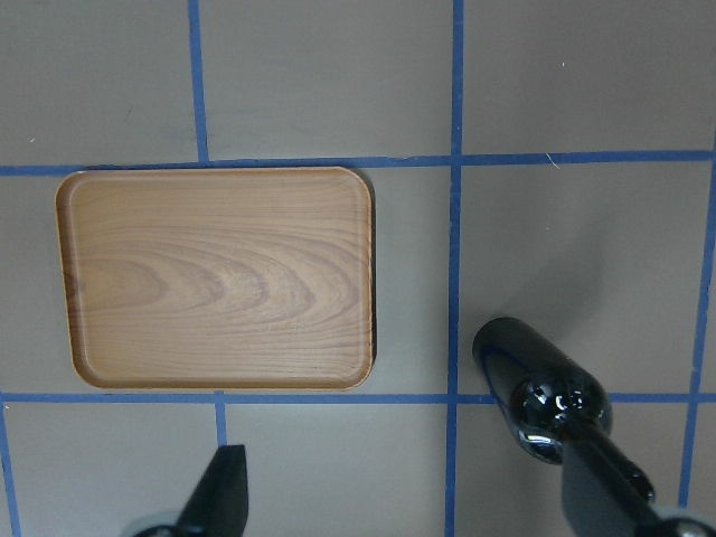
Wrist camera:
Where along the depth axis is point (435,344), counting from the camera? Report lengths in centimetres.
52.5
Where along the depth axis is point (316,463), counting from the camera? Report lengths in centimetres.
55.2
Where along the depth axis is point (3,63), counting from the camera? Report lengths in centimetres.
49.4
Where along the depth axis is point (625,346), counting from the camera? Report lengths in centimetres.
51.7
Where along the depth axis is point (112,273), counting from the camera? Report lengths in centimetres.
52.4
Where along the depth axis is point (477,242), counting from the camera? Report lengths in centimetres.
50.5
